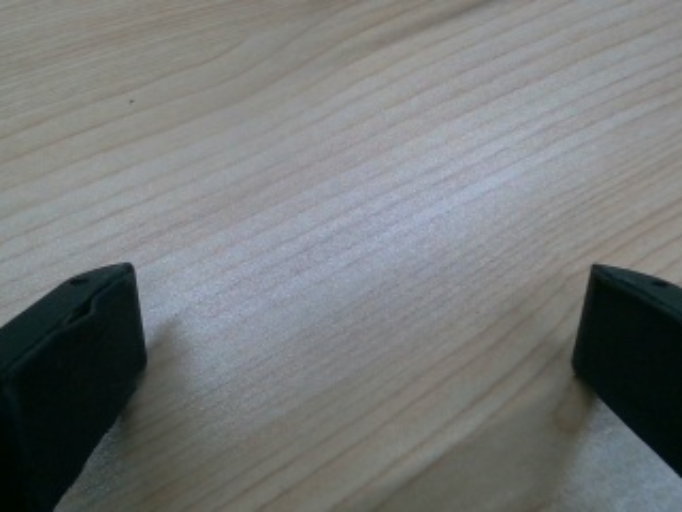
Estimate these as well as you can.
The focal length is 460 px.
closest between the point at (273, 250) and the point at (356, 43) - The point at (273, 250).
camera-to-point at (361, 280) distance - 10.5 cm.
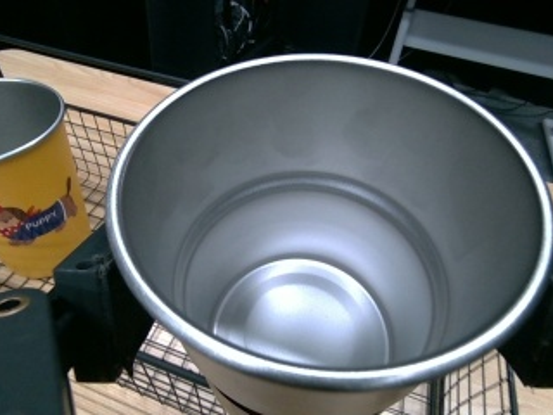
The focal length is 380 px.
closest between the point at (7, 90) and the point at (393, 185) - The point at (393, 185).
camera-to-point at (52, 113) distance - 23.4 cm.
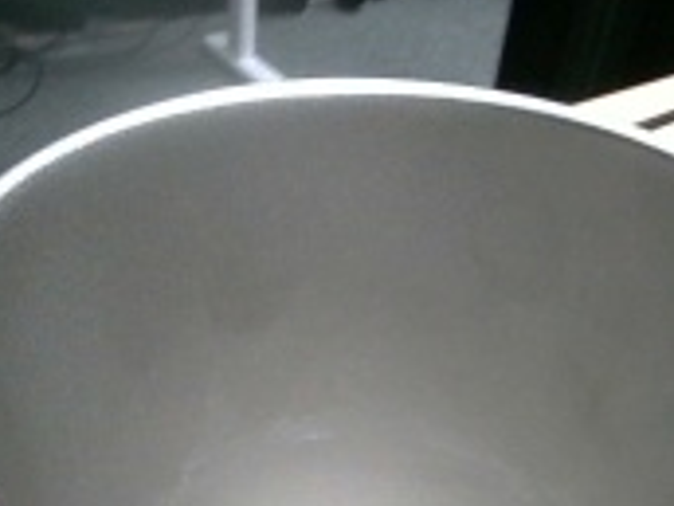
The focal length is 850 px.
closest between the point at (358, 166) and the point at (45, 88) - The point at (358, 166).
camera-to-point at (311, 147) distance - 9.7 cm.
